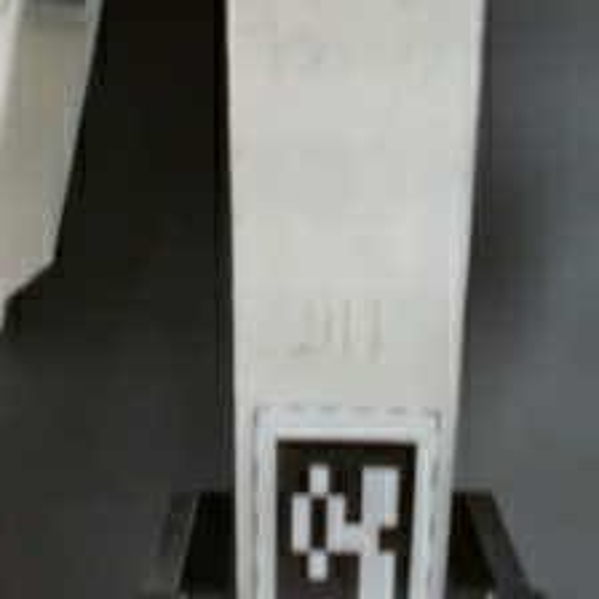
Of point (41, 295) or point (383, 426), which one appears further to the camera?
point (41, 295)

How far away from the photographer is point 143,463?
4.94 inches

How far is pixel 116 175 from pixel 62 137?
1.3 cm

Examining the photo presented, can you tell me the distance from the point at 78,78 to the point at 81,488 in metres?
0.068

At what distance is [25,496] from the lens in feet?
0.419

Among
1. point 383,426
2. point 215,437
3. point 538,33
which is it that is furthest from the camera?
point 215,437

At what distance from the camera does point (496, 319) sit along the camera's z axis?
116mm

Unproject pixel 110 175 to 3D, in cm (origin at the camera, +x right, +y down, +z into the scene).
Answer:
(-5.0, -1.8, 11.1)

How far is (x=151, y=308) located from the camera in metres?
0.117

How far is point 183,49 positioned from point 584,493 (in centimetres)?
13.3

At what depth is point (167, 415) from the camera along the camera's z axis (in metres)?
0.123

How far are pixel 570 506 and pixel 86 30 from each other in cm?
15.0

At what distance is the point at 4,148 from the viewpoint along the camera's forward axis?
0.081 m

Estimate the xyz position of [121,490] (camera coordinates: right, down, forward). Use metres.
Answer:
(-0.055, 0.033, 0.127)

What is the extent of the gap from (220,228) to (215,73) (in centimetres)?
2.2

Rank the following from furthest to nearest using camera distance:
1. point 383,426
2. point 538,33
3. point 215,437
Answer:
point 215,437, point 538,33, point 383,426

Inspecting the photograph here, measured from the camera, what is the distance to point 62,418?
0.123 m

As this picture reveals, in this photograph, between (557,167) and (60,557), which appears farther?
(60,557)

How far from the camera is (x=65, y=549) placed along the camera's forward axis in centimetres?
13.1

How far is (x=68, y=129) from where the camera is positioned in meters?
0.103

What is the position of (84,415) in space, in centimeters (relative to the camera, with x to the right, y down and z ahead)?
(-6.4, 2.0, 12.3)

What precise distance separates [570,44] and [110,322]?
12.6 centimetres
